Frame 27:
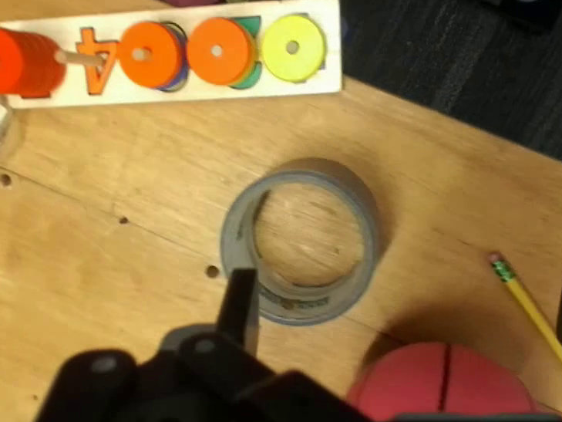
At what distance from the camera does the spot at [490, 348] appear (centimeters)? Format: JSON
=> {"answer_cm": 35.5}
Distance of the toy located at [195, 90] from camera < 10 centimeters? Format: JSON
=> {"answer": false}
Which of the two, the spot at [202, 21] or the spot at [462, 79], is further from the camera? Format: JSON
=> {"answer": "spot at [462, 79]"}
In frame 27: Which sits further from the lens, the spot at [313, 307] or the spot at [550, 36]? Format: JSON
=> {"answer": "spot at [550, 36]"}
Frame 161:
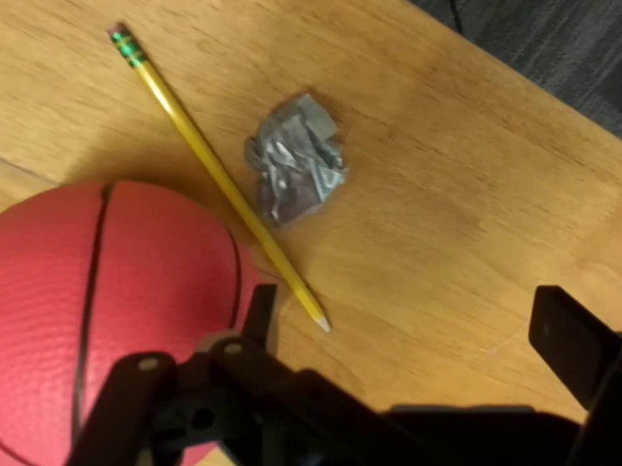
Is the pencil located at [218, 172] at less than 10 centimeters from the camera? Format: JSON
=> {"answer": false}
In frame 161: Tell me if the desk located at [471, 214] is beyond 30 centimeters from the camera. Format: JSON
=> {"answer": false}
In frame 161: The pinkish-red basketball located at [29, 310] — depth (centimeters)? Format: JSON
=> {"answer_cm": 14.3}
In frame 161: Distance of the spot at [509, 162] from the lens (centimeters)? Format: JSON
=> {"answer_cm": 23.5}
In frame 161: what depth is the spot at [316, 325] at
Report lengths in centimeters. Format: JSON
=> {"answer_cm": 26.9}
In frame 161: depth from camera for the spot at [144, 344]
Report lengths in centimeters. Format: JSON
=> {"answer_cm": 14.5}
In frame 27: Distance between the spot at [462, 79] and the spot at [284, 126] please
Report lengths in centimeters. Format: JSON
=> {"answer_cm": 92.5}
